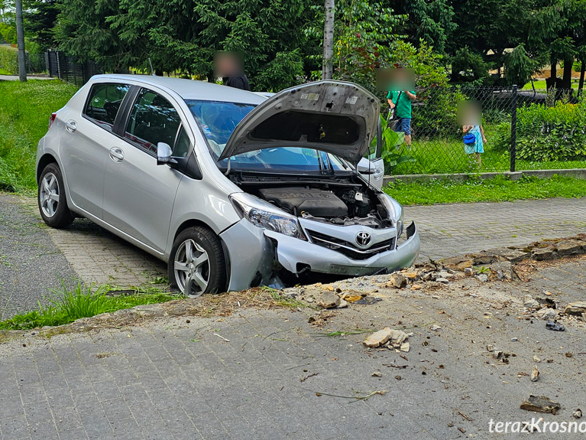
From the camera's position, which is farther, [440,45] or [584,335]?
[440,45]

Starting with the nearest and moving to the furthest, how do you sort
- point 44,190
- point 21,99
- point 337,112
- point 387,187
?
point 337,112, point 44,190, point 387,187, point 21,99

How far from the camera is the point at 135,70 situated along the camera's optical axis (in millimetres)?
21824

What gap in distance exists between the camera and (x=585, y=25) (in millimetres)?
30542

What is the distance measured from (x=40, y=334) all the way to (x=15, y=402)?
87 centimetres

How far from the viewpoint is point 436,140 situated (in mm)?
13178

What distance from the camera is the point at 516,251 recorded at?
6656 millimetres

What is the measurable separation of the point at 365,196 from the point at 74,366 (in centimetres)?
329

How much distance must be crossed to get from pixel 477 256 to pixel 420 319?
2.02 metres

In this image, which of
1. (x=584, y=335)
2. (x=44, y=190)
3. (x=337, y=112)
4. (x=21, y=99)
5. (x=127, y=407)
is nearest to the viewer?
(x=127, y=407)

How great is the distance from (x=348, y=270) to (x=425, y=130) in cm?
858

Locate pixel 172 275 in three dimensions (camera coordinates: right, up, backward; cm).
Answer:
(-101, -46, -561)

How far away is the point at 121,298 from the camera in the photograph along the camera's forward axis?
17.3 ft

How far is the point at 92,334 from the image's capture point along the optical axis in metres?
4.23

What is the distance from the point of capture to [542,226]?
30.5 feet

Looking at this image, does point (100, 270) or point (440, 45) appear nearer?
point (100, 270)

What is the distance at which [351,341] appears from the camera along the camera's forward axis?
4246mm

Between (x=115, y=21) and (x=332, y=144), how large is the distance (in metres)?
15.3

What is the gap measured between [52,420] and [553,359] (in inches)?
113

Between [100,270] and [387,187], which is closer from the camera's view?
[100,270]

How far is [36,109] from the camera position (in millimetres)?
21386

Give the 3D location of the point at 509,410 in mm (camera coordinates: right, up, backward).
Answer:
(1095, -963, -3425)

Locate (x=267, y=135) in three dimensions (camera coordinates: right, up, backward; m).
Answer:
(-0.22, 0.72, -5.81)
